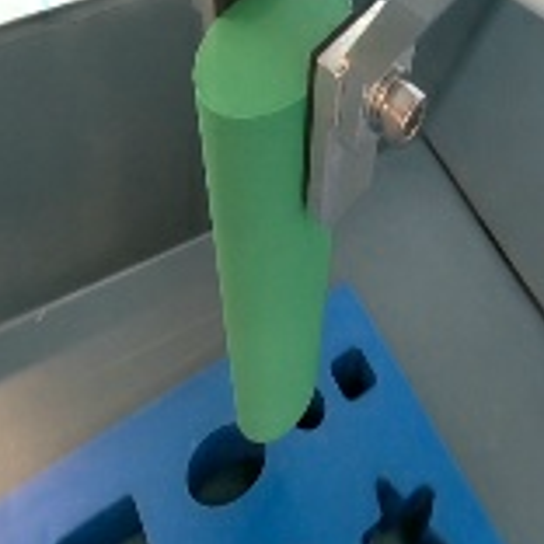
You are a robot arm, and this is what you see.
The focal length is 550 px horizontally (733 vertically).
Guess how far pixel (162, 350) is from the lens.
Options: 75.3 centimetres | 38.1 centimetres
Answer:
38.1 centimetres
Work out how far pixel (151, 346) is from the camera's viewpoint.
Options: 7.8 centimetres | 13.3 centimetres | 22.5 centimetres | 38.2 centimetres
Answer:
38.2 centimetres
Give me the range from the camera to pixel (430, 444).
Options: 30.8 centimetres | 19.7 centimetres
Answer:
30.8 centimetres
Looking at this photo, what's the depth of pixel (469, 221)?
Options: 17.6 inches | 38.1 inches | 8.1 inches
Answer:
17.6 inches
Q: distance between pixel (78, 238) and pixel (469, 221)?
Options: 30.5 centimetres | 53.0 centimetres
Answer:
30.5 centimetres
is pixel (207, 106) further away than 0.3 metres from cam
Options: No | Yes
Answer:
No
